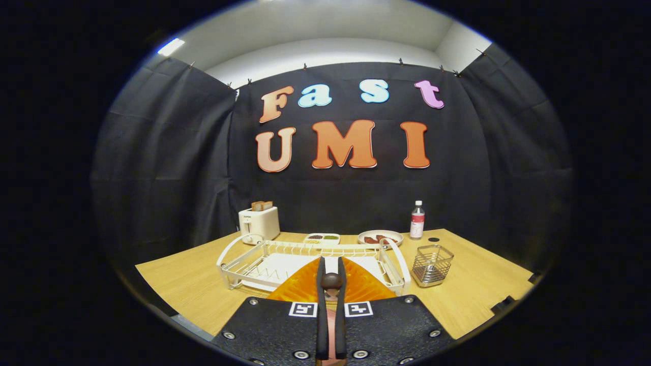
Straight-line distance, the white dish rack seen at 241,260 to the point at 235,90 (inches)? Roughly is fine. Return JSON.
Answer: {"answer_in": 57}
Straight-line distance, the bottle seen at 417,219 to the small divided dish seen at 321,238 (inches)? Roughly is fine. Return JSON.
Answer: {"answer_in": 17}
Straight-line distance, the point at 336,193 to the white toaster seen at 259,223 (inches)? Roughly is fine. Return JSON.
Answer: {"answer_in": 17}
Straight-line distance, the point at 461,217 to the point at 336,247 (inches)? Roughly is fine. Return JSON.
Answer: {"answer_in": 30}
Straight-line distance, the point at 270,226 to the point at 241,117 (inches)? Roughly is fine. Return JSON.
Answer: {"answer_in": 38}
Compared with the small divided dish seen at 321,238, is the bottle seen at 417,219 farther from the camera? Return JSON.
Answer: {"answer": false}
